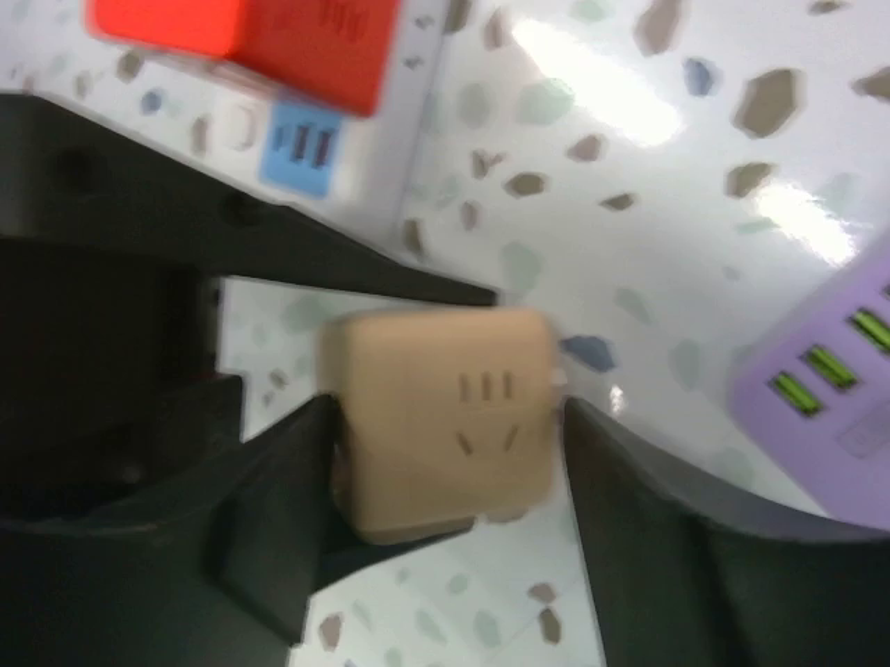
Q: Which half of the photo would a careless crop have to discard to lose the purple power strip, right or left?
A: right
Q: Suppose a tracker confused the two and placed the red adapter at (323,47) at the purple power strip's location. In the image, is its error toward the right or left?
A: right
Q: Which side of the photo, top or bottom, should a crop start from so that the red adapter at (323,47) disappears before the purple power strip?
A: top
